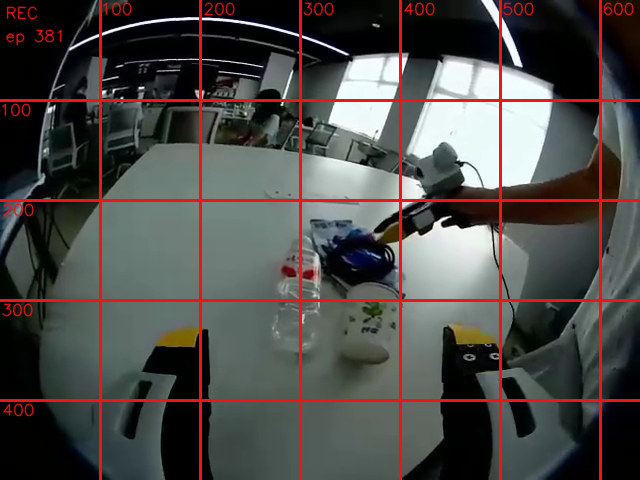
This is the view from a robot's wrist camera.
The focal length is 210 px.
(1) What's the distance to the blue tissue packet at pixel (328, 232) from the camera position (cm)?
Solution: 42.8 centimeters
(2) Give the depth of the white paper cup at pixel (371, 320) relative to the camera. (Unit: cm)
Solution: 21.3 centimeters
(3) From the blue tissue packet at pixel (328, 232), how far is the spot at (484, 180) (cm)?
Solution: 247.1 centimeters
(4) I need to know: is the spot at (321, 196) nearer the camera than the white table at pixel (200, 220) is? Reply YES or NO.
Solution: NO
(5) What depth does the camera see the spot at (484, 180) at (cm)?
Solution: 190.8 centimeters
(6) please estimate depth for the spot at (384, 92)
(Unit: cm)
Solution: 297.1 centimeters
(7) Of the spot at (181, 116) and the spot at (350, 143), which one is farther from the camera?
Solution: the spot at (350, 143)
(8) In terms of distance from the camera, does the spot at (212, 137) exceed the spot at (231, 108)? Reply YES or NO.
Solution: NO
